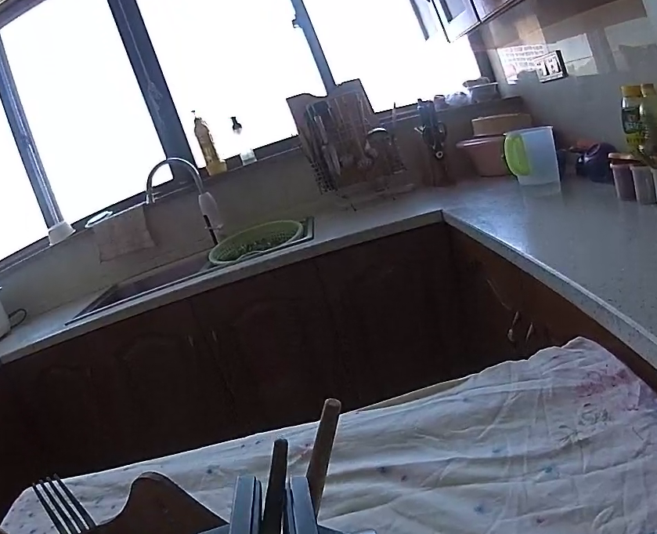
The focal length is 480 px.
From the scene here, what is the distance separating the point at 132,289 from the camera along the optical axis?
159.5 centimetres

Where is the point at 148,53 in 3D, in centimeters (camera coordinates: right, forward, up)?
(-68.9, 174.7, 90.6)

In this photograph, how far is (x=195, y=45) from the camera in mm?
1761

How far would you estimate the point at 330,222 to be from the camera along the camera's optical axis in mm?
1452

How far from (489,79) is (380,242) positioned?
3.472 feet

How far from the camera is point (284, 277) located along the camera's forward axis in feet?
4.05

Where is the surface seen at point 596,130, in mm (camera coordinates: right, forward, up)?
(759, 1186, 419)

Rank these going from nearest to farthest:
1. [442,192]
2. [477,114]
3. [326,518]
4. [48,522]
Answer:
1. [326,518]
2. [48,522]
3. [442,192]
4. [477,114]

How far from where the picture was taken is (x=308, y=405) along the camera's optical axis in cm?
132.3

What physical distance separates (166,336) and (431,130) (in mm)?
1041

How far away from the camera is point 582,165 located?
1.18 metres

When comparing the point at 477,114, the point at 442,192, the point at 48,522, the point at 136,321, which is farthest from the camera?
the point at 477,114

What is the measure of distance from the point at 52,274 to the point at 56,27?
3.671 ft

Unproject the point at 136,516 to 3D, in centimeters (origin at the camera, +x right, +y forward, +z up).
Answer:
(-8.7, 18.7, -11.3)

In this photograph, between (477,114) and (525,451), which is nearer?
(525,451)

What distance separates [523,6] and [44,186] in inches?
75.42

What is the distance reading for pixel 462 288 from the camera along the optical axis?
1.21 metres

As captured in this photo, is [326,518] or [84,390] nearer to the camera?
[326,518]

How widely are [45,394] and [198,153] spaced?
40.50 inches

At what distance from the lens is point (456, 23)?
4.218 feet

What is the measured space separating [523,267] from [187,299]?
0.86 m

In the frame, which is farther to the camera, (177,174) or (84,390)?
(177,174)

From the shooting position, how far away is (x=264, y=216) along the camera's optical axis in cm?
170.9
